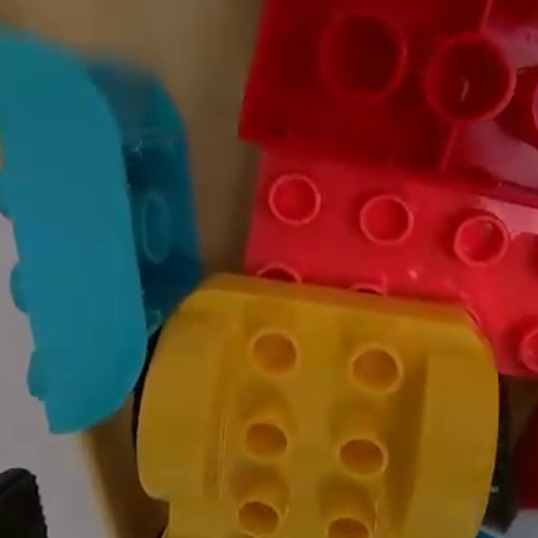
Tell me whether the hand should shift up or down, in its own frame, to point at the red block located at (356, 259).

Up

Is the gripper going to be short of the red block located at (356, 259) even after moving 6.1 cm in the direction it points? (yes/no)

No

